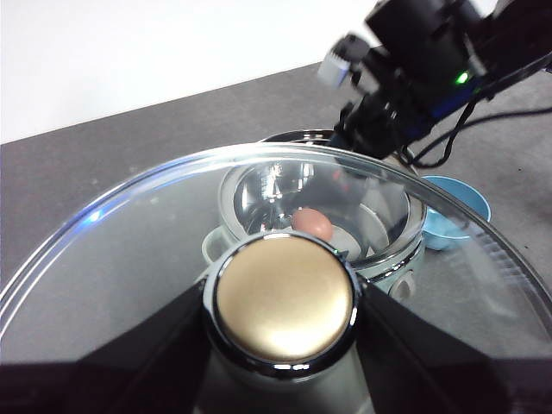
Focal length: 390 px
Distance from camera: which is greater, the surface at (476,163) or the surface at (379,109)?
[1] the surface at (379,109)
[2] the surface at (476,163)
2
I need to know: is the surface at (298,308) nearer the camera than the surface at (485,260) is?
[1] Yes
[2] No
1
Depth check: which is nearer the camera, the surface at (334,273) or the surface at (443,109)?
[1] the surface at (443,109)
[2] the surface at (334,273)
2
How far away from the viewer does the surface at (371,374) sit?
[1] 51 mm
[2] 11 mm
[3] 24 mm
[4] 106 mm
4
